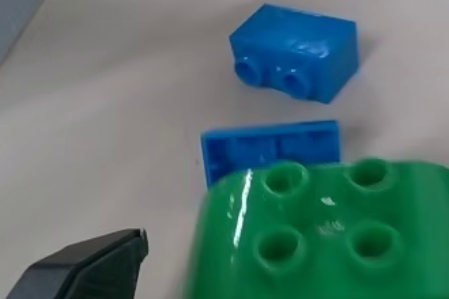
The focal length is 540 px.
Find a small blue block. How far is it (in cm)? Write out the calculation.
Position in the image: (293, 52)
Opposite edges: (230, 41), (359, 66)
Size in the image = √((359 − 230)² + (66 − 41)²) = 131 px
Real size ≈ 3.6 cm
Depth = focal length × real size ÷ size in the image = 540 × 3.6 ÷ 131 = 14.8 cm
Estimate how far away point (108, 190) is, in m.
0.135
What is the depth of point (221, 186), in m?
0.107
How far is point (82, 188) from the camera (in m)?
0.137
